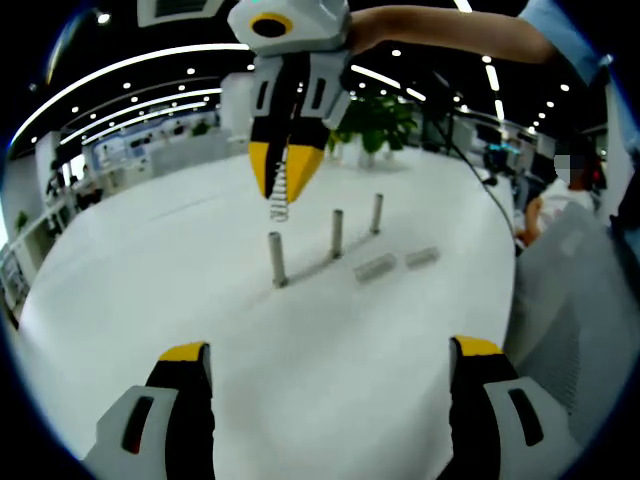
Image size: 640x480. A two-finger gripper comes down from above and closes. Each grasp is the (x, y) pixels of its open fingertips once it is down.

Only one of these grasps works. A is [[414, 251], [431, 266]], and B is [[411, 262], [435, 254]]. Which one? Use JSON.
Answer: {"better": "A", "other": "finger_hits_object"}

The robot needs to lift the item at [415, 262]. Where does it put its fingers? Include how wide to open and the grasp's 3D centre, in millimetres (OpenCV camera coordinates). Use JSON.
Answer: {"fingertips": [[413, 248], [435, 269]], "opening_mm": 48, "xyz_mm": [126, 17, 253]}

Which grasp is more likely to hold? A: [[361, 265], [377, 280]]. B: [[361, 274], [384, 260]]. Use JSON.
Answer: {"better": "A", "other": "too_narrow"}

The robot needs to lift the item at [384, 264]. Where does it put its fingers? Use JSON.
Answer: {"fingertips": [[356, 263], [378, 283]]}

